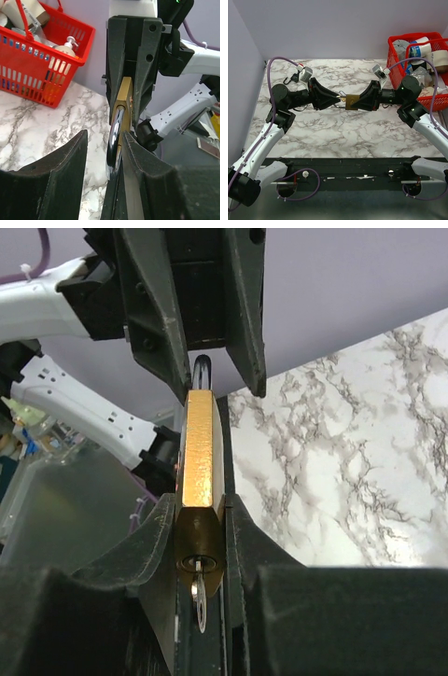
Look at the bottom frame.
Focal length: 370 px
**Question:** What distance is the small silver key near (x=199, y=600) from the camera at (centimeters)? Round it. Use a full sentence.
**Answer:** The estimated depth of the small silver key near (x=199, y=600) from the camera is 12 centimetres.

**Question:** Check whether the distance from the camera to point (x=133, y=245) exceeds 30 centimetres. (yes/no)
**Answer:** No.

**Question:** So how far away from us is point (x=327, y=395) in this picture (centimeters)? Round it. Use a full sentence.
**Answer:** The camera's distance to point (x=327, y=395) comes out to 66 centimetres.

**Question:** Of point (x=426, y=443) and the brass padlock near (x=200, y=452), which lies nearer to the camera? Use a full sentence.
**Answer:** Between point (x=426, y=443) and the brass padlock near (x=200, y=452), the lens is nearest to the brass padlock near (x=200, y=452).

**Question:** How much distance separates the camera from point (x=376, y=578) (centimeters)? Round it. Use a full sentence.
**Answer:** From the viewpoint of this photo, point (x=376, y=578) is 3 centimetres away.

